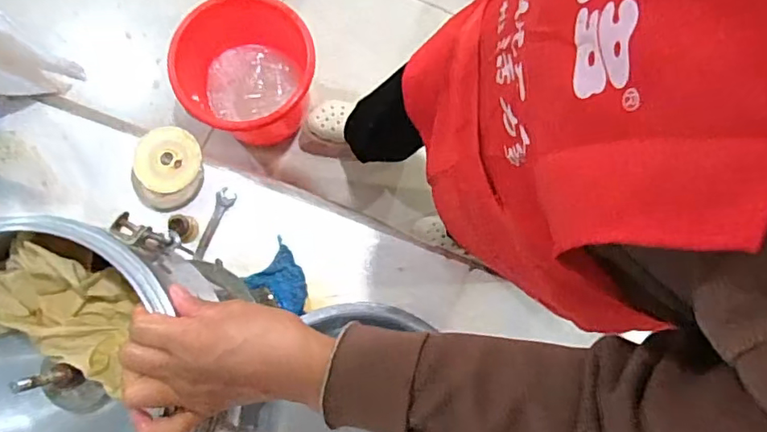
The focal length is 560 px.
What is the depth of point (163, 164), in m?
0.808
